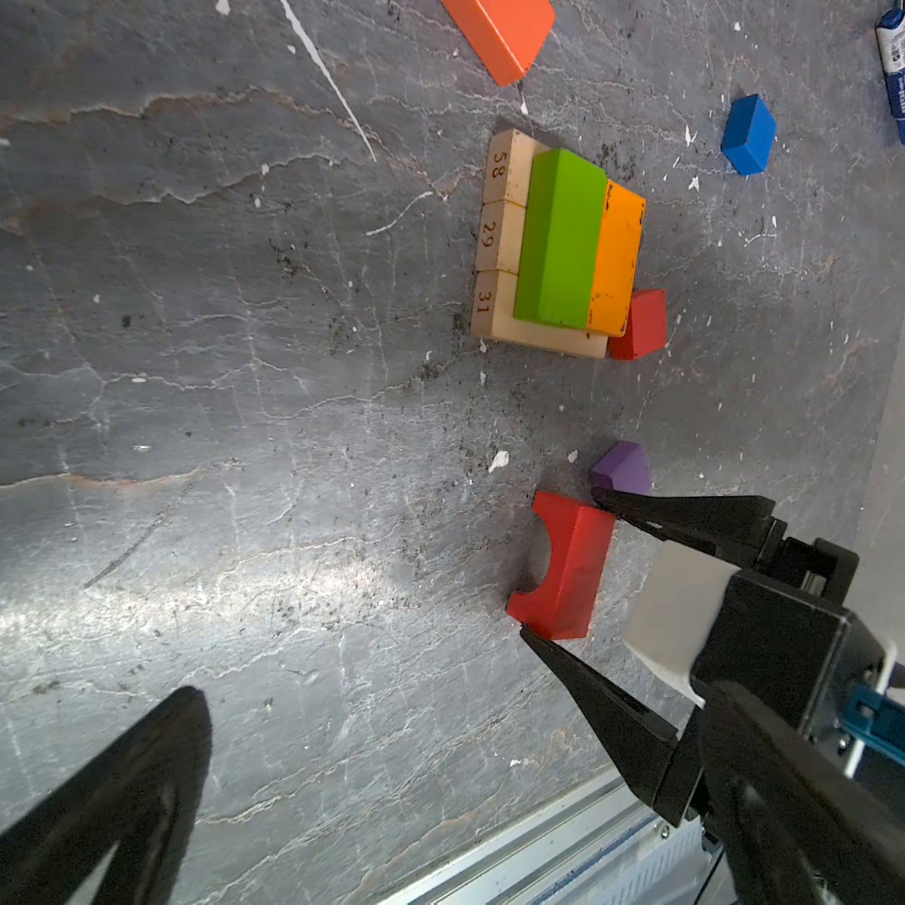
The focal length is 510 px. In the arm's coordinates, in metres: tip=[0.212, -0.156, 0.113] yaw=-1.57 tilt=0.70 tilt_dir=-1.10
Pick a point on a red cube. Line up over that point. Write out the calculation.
Red cube: pixel (647, 331)
Spot straight below the gripper: (270, 542)
Gap right in the picture ≈ 0.193 m
Gap up in the picture ≈ 0.068 m
Picture right, in the arm's axes = (cos(yaw), sin(yaw)) = (cos(-1.57), sin(-1.57)) = (0.001, -1.000)
Picture up, in the arm's axes = (-sin(yaw), cos(yaw)) = (1.000, 0.001)
Move = gap right * picture right + gap up * picture up = 0.193 * (0.001, -1.000) + 0.068 * (1.000, 0.001) = (0.068, -0.193) m
New position = tip + move = (0.212, -0.156) + (0.068, -0.193) = (0.280, -0.349) m
Length of the move = sqrt(0.068^2 + (-0.193)^2) = 0.205 m
Lined up before moving (within 0.02 m)? 0.205 >= 0.02, so no
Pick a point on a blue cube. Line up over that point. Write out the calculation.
Blue cube: pixel (747, 139)
Spot straight below the gripper: (270, 542)
Gap right in the picture ≈ 0.280 m
Gap up in the picture ≈ 0.172 m
Picture right, in the arm's axes = (cos(yaw), sin(yaw)) = (cos(-1.57), sin(-1.57)) = (0.001, -1.000)
Picture up, in the arm's axes = (-sin(yaw), cos(yaw)) = (1.000, 0.001)
Move = gap right * picture right + gap up * picture up = 0.280 * (0.001, -1.000) + 0.172 * (1.000, 0.001) = (0.172, -0.280) m
New position = tip + move = (0.212, -0.156) + (0.172, -0.280) = (0.384, -0.436) m
Length of the move = sqrt(0.172^2 + (-0.280)^2) = 0.329 m
Lined up before moving (within 0.02 m)? 0.329 >= 0.02, so no
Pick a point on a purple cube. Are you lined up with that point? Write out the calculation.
Purple cube: pixel (621, 473)
Spot straight below the gripper: (270, 542)
Gap right in the picture ≈ 0.181 m
Gap up in the picture ≈ -0.002 m
Picture right, in the arm's axes = (cos(yaw), sin(yaw)) = (cos(-1.57), sin(-1.57)) = (0.001, -1.000)
Picture up, in the arm's axes = (-sin(yaw), cos(yaw)) = (1.000, 0.001)
Move = gap right * picture right + gap up * picture up = 0.181 * (0.001, -1.000) + (-0.002) * (1.000, 0.001) = (-0.002, -0.181) m
New position = tip + move = (0.212, -0.156) + (-0.002, -0.181) = (0.210, -0.337) m
Length of the move = sqrt((-0.002)^2 + (-0.181)^2) = 0.181 m
Lined up (within 0.02 m)? 0.181 >= 0.02, so no
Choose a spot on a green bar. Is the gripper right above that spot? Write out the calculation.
Green bar: pixel (566, 180)
Spot straight below the gripper: (270, 542)
Gap right in the picture ≈ 0.109 m
Gap up in the picture ≈ 0.121 m
Picture right, in the arm's axes = (cos(yaw), sin(yaw)) = (cos(-1.57), sin(-1.57)) = (0.001, -1.000)
Picture up, in the arm's axes = (-sin(yaw), cos(yaw)) = (1.000, 0.001)
Move = gap right * picture right + gap up * picture up = 0.109 * (0.001, -1.000) + 0.121 * (1.000, 0.001) = (0.121, -0.109) m
New position = tip + move = (0.212, -0.156) + (0.121, -0.109) = (0.333, -0.265) m
Length of the move = sqrt(0.121^2 + (-0.109)^2) = 0.163 m
Lined up (within 0.02 m)? 0.163 >= 0.02, so no
